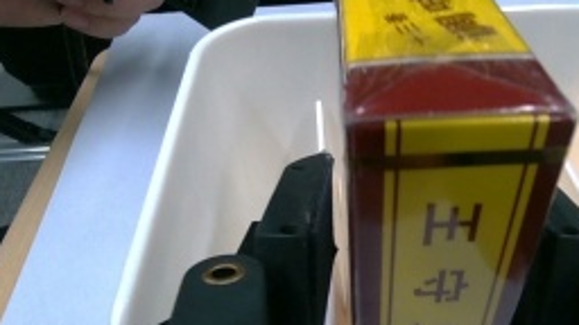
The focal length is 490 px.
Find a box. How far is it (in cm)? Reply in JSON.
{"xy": [442, 134], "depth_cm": 5.1}
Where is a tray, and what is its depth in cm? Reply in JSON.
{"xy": [227, 100], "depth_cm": 16.9}
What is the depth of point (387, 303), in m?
0.069
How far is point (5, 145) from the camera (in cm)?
122.8
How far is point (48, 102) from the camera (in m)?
1.363
